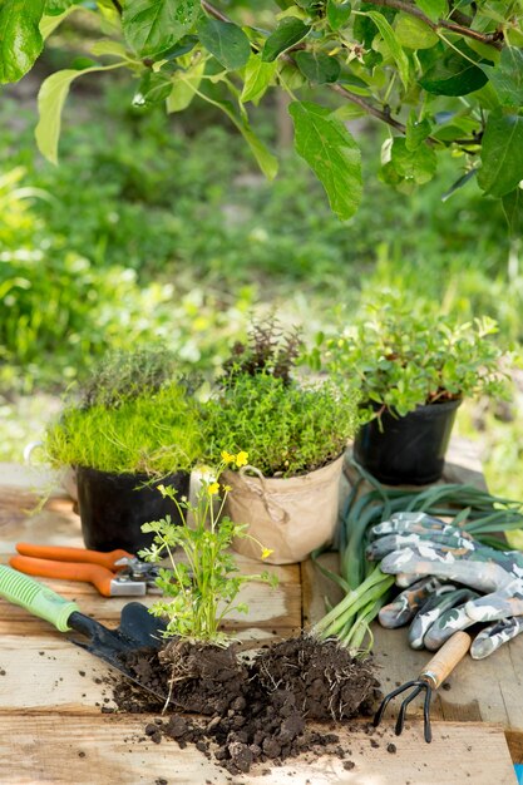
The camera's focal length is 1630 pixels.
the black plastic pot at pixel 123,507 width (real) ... 13 cm
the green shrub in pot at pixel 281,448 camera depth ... 194 cm
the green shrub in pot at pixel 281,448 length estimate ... 28 cm
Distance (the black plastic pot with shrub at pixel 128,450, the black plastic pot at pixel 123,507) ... 7 cm
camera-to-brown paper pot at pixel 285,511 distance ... 196 cm
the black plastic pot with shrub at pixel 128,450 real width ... 18 cm
